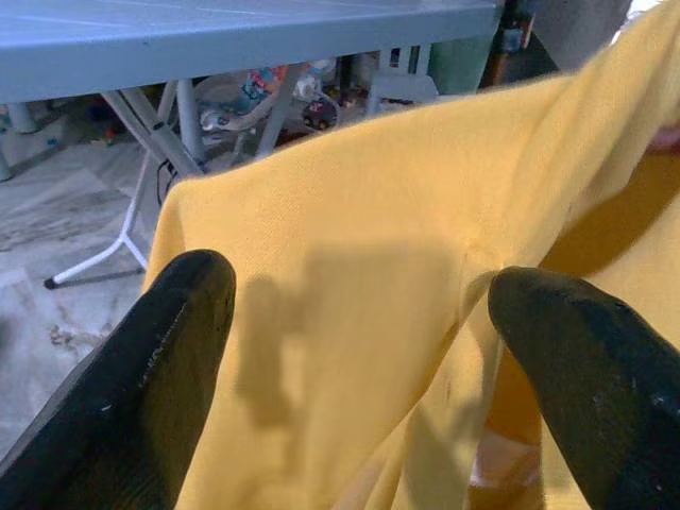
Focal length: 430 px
* **deeper of the spot at pixel column 269, row 295 and the spot at pixel column 20, row 278:** The spot at pixel column 20, row 278
* **the spot at pixel column 208, row 279 → the spot at pixel column 259, row 217 length:** 2.1 in
* **farther object (the spot at pixel column 591, row 364 | the spot at pixel column 121, row 49):** The spot at pixel column 121, row 49
